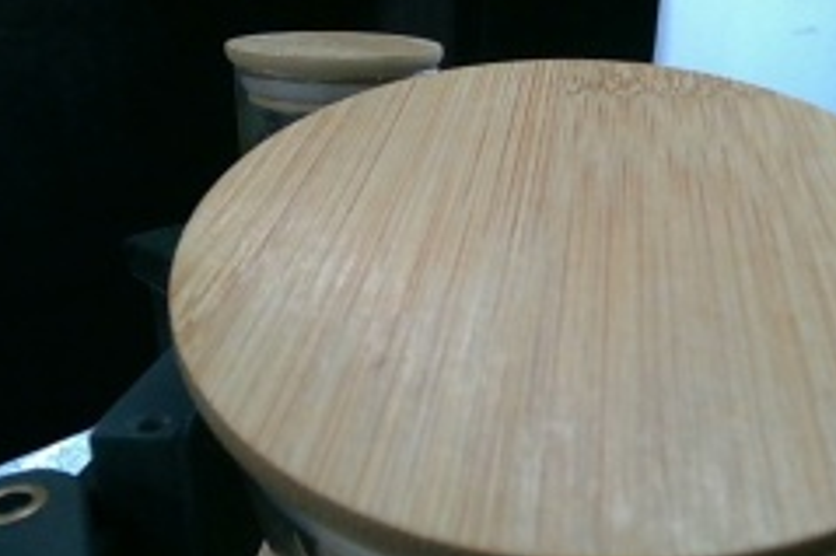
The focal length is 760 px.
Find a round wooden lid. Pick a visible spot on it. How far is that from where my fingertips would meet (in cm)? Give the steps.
Where the fingertips would meet: pixel (540, 336), depth ~ 11.2 cm
Round wooden lid: pixel (306, 57), depth ~ 21.6 cm
Forward = object depth - fingertip depth = 21.6 - 11.2 = 10.4 cm
Right of the fingertips ~ -5.8 cm
Down from the fingertips ~ -7.3 cm
Straight-line distance = sqrt(forward**2 + right**2 + down**2) = sqrt(10.4**2 + (-5.8)**2 + (-7.3)**2) = 14.0 cm
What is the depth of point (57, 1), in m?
1.038
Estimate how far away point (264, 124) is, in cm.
22.9
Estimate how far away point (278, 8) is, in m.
1.298
